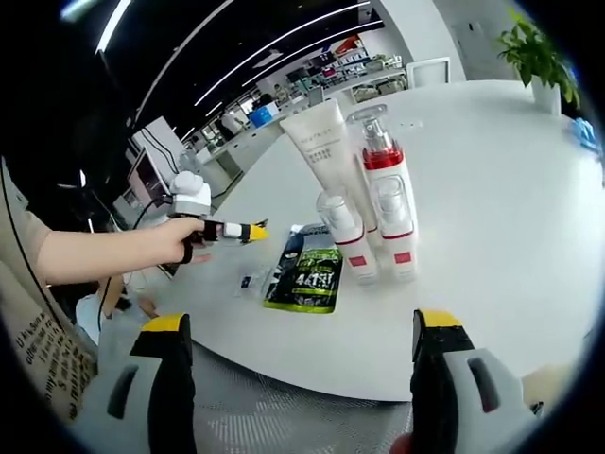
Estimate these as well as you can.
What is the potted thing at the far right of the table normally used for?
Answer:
It's a plant, normally used to decorate a room.
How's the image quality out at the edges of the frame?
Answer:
Dark corners with fisheye distortion
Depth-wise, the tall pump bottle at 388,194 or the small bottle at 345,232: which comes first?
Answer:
the tall pump bottle
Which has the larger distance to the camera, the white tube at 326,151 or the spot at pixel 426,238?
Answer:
the spot at pixel 426,238
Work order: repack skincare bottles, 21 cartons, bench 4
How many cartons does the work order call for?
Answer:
21 cartons
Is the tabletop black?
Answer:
No, the tabletop is white.
